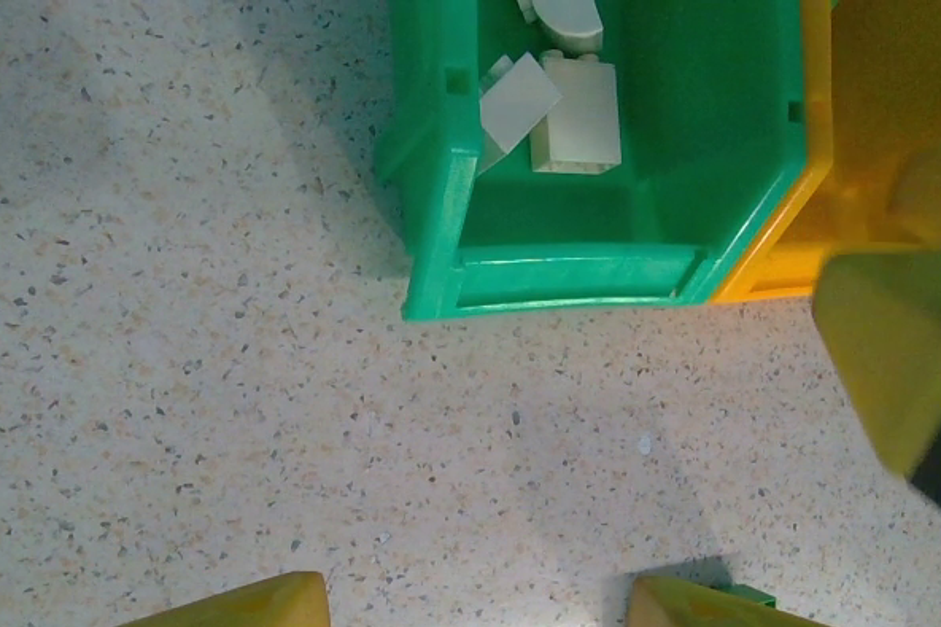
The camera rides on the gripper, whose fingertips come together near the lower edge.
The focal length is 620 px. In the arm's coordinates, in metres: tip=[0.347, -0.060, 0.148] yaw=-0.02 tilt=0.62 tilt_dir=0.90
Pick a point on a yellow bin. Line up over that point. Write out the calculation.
Yellow bin: pixel (905, 54)
Spot straight below the gripper: (326, 479)
Gap right in the picture ≈ 0.245 m
Gap up in the picture ≈ 0.181 m
Picture right, in the arm's axes = (cos(yaw), sin(yaw)) = (cos(-0.02), sin(-0.02)) = (1.000, -0.020)
Picture up, in the arm's axes = (-sin(yaw), cos(yaw)) = (0.020, 1.000)
Move = gap right * picture right + gap up * picture up = 0.245 * (1.000, -0.020) + 0.181 * (0.020, 1.000) = (0.249, 0.176) m
Target = tip + move = (0.347, -0.060) + (0.249, 0.176) = (0.596, 0.116) m
Distance to move = sqrt(0.249^2 + 0.176^2) = 0.305 m
Lined up before moving (within 0.02 m)? 0.305 >= 0.02, so no
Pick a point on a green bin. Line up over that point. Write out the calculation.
Green bin: pixel (650, 231)
Spot straight below the gripper: (326, 479)
Gap right in the picture ≈ 0.126 m
Gap up in the picture ≈ 0.097 m
Picture right, in the arm's axes = (cos(yaw), sin(yaw)) = (cos(-0.02), sin(-0.02)) = (1.000, -0.020)
Picture up, in the arm's axes = (-sin(yaw), cos(yaw)) = (0.020, 1.000)
Move = gap right * picture right + gap up * picture up = 0.126 * (1.000, -0.020) + 0.097 * (0.020, 1.000) = (0.128, 0.094) m
Target = tip + move = (0.347, -0.060) + (0.128, 0.094) = (0.475, 0.034) m
Distance to move = sqrt(0.128^2 + 0.094^2) = 0.159 m
Lined up before moving (within 0.02 m)? 0.159 >= 0.02, so no
